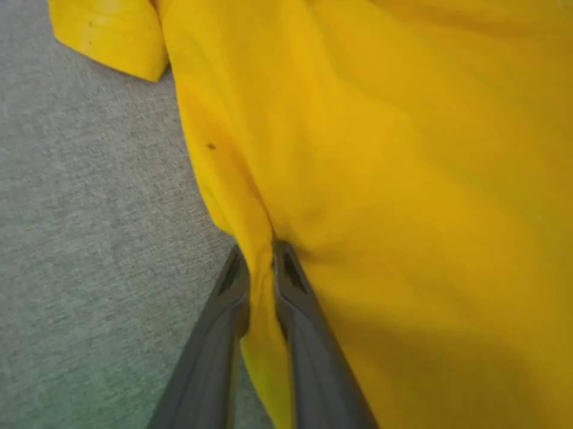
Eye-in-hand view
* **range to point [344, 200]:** 10.6 cm
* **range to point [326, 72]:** 11.6 cm
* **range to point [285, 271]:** 8.6 cm
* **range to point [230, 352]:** 6.3 cm
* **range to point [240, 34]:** 11.1 cm
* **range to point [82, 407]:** 7.9 cm
